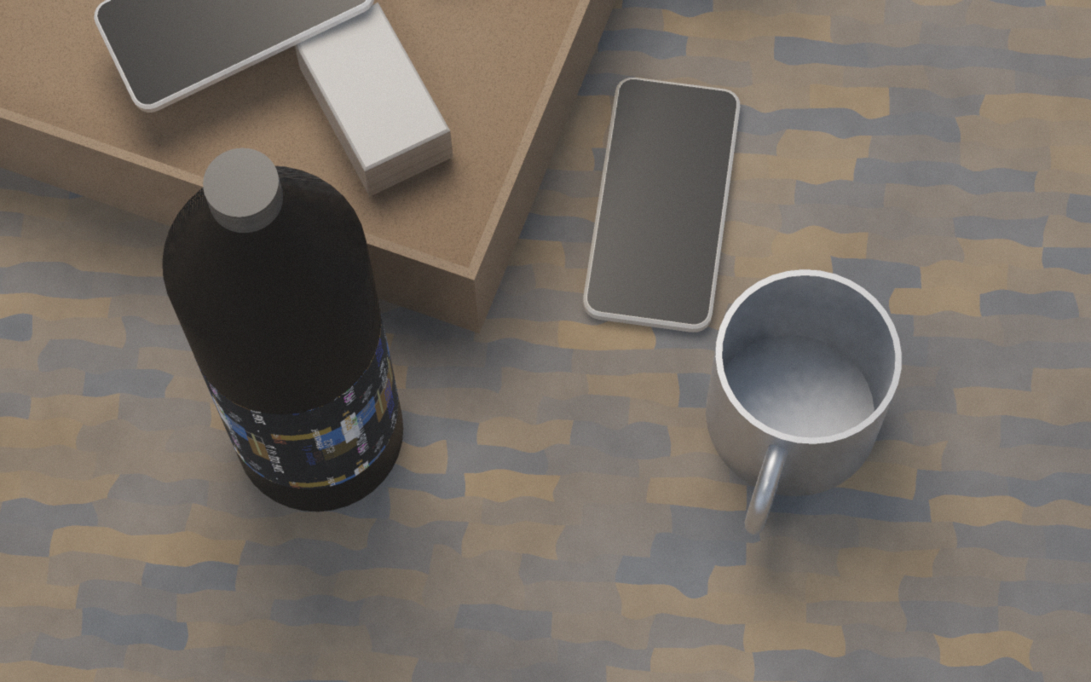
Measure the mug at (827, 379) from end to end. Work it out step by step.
Actual size ≈ 10.9 cm
Endpoints: (708, 426), (900, 352)
Size in pixels = √((900 − 708)² + (426 − 352)²) = 206 px
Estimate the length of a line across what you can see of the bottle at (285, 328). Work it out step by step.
Actual size ≈ 8.6 cm
Endpoints: (199, 366), (376, 290)
Size in pixels = √((376 − 199)² + (366 − 290)²) = 193 px
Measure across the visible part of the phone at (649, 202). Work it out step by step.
Actual size ≈ 6.8 cm
Endpoints: (599, 195), (725, 213)
Size in pixels = √((725 − 599)² + (213 − 195)²) = 127 px
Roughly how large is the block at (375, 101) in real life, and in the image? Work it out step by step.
Actual size ≈ 9.1 cm
Endpoints: (335, 26), (415, 174)
Size in pixels = √((415 − 335)² + (174 − 26)²) = 168 px
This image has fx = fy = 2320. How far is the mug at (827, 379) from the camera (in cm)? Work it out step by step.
Distance from the camera = focal length × actual size ÷ size in pixels = 2320 × 10.9 ÷ 206 = 122.8 cm
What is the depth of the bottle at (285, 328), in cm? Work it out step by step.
Distance from the camera = focal length × actual size ÷ size in pixels = 2320 × 8.6 ÷ 193 = 103.4 cm
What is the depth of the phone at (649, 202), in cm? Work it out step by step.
Distance from the camera = focal length × actual size ÷ size in pixels = 2320 × 6.8 ÷ 127 = 124.2 cm
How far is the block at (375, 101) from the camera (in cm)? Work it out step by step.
Distance from the camera = focal length × actual size ÷ size in pixels = 2320 × 9.1 ÷ 168 = 125.7 cm
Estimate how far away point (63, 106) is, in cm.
127.5
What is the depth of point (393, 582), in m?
1.181
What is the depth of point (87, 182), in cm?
123.7
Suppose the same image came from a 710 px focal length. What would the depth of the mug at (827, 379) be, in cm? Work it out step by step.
Distance from the camera = focal length × actual size ÷ size in pixels = 710 × 10.9 ÷ 206 = 37.6 cm
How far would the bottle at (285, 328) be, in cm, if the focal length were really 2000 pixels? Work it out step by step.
Distance from the camera = focal length × actual size ÷ size in pixels = 2000 × 8.6 ÷ 193 = 89.1 cm
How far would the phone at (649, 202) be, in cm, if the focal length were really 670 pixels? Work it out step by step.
Distance from the camera = focal length × actual size ÷ size in pixels = 670 × 6.8 ÷ 127 = 35.9 cm
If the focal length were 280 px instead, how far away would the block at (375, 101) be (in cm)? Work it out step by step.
Distance from the camera = focal length × actual size ÷ size in pixels = 280 × 9.1 ÷ 168 = 15.2 cm
